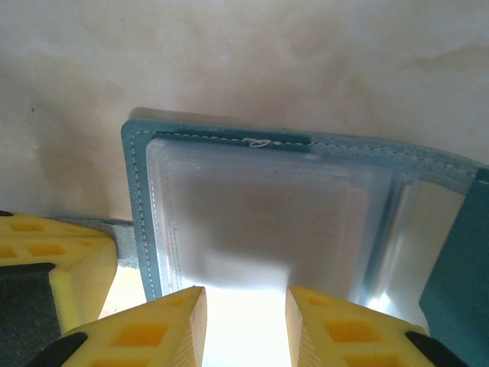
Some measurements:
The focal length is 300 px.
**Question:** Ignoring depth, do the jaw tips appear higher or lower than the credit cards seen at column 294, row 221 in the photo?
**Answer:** lower

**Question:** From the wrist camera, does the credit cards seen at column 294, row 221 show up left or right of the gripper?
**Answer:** right

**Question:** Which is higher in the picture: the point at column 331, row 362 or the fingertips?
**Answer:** the fingertips

